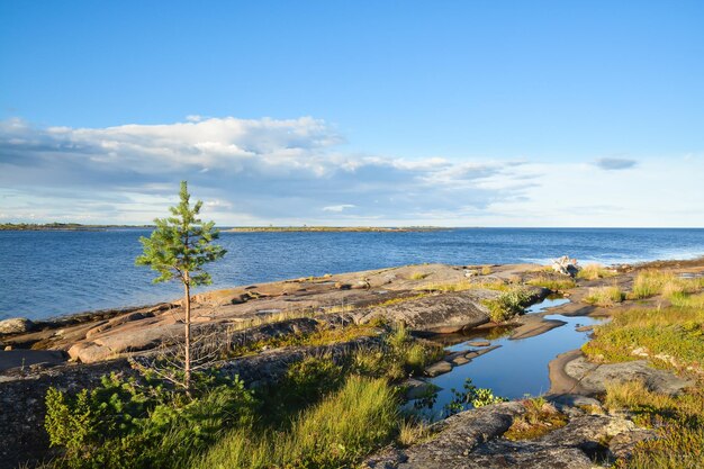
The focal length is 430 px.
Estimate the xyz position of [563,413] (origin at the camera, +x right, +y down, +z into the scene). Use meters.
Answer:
(4.75, 4.01, 9.66)

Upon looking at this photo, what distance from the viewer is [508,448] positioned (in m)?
7.68

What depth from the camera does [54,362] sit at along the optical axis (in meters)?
16.2

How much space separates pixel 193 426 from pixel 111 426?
140 centimetres

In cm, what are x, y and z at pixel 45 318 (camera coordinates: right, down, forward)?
(-2206, 607, 3105)

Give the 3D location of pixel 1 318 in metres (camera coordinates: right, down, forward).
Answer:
(-25.74, 6.20, 31.69)

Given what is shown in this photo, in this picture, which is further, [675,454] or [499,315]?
[499,315]

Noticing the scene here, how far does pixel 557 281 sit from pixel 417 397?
2585cm

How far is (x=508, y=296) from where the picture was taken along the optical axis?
24938 mm

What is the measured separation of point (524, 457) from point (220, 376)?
7206 mm

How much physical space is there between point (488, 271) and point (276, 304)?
24422 millimetres

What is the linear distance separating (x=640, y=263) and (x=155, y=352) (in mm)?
70527

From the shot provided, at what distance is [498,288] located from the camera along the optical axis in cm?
2817

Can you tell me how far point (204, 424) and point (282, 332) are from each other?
9217mm

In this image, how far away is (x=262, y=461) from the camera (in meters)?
7.25

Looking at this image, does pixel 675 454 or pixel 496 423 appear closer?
pixel 675 454

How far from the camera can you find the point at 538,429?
8.70m

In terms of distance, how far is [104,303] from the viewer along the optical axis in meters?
37.1

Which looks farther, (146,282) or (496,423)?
(146,282)

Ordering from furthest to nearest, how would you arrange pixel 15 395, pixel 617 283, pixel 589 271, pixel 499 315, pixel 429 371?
pixel 589 271 > pixel 617 283 > pixel 499 315 > pixel 429 371 > pixel 15 395

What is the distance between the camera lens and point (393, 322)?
1989 cm

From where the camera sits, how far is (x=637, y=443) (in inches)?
283

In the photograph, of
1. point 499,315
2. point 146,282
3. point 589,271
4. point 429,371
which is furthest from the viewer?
point 146,282
